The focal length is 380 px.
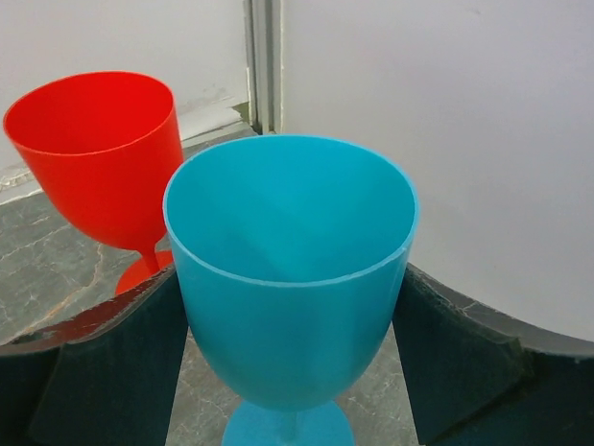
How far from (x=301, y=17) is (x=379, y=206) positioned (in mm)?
326

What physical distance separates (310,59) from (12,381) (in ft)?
1.314

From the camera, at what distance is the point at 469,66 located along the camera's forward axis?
0.243m

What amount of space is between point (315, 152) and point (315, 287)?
0.070m

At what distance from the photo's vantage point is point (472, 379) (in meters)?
0.077

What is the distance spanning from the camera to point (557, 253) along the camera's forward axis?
0.780 ft

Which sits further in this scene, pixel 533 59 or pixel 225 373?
pixel 533 59

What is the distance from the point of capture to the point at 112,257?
33.1 centimetres

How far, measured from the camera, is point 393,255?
88mm

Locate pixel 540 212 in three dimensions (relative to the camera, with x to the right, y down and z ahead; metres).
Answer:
(0.155, -0.007, 0.237)

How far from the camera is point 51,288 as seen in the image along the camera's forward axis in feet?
1.010

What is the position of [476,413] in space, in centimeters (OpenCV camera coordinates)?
(3.6, 3.9, 7.5)

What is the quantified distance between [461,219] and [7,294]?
373mm

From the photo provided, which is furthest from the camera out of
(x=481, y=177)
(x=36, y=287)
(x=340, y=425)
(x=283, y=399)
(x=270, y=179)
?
(x=36, y=287)

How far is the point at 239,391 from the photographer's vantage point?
11.7 centimetres

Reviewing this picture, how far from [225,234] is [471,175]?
0.671 feet

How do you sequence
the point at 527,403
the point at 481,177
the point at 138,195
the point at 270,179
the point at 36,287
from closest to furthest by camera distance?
the point at 527,403, the point at 270,179, the point at 138,195, the point at 481,177, the point at 36,287

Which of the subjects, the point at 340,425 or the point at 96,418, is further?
the point at 340,425

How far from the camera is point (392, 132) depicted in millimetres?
329

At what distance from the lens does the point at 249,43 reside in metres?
0.440

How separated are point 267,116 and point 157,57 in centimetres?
15.3

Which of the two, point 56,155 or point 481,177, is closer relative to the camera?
point 56,155

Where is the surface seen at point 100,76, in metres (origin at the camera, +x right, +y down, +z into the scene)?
(-0.116, -0.086, 0.218)
